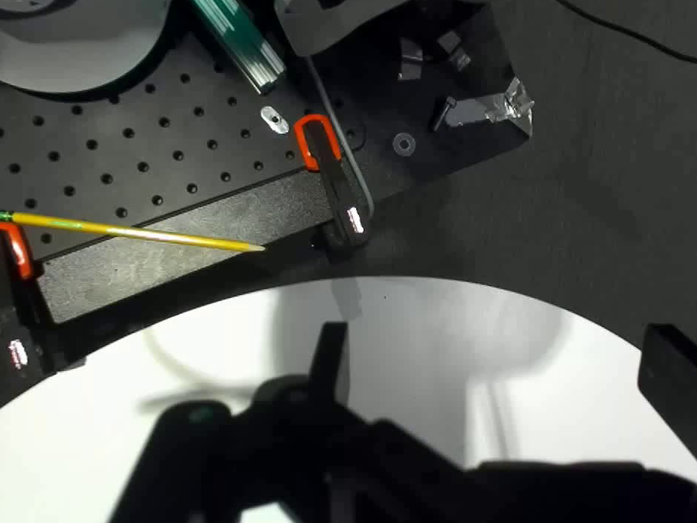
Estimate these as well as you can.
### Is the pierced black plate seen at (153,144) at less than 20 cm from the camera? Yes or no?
no

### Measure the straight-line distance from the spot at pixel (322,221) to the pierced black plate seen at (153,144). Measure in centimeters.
roughly 13.8 cm

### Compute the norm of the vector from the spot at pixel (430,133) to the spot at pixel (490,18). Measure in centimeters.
roughly 11.7 cm

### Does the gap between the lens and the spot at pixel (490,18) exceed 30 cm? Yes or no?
yes

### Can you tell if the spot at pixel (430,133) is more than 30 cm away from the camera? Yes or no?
yes

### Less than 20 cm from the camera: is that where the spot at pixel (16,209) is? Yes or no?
no

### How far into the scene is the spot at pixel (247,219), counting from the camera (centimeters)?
roughly 43.1 cm

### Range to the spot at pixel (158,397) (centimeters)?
roughly 45.3 cm

